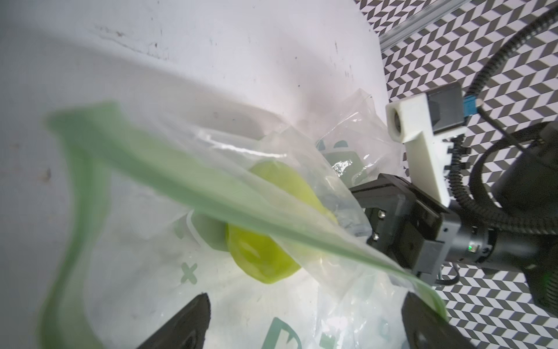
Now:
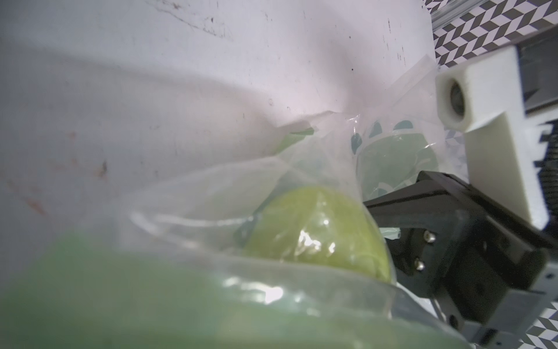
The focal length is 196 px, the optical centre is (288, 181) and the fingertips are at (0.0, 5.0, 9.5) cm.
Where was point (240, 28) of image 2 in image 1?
[184, 52]
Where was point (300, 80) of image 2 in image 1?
[245, 97]
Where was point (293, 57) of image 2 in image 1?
[238, 76]
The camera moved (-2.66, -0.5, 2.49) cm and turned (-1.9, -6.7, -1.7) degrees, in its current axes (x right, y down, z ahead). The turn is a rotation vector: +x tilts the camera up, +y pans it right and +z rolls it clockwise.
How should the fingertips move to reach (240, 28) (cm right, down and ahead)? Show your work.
Same point in image 1: (184, 52)
Lens distortion: small
Corrected for the turn = (184, 52) rotated by (1.9, 6.7, 1.7) degrees = (214, 47)
Disparity in x = 214 − 240 = -26 px
Pixels from centre = 214 − 288 = -74 px
Depth = (focal length × move right − pixels from centre × move ahead) / disparity = (196 × (-2.66) − (-74) × 2.49) / (-26) = (-521.36 − (-184.26)) / (-26) = -337.1 / (-26) = 13.0 cm
Right of the camera ≈ -3.3 cm
Down from the camera ≈ -9.6 cm
Offset = (right, down, depth) − fingertips = (-3.3, -9.6, 13.0) − (0.0, 5.0, 9.5) = (-3.3, -14.6, 3.5) cm
Is that point where the fingertips would close? no
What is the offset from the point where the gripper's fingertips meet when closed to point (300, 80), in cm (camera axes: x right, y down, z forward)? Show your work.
Same point in image 1: (245, 97)
Lens distortion: small
Corrected for the turn = (245, 97) rotated by (1.9, 6.7, 1.7) degrees = (271, 90)
Disparity in x = 271 − 300 = -29 px
Pixels from centre = 271 − 288 = -17 px
Depth = (focal length × move right − pixels from centre × move ahead) / disparity = (196 × (-2.66) − (-17) × 2.49) / (-29) = (-521.36 − (-42.33)) / (-29) = -479.03 / (-29) = 16.5 cm
Right of the camera ≈ 1.0 cm
Down from the camera ≈ -8.0 cm
Offset = (right, down, depth) − fingertips = (1.0, -8.0, 16.5) − (0.0, 5.0, 9.5) = (1.0, -13.0, 7.0) cm
Is that point where the fingertips would close? no
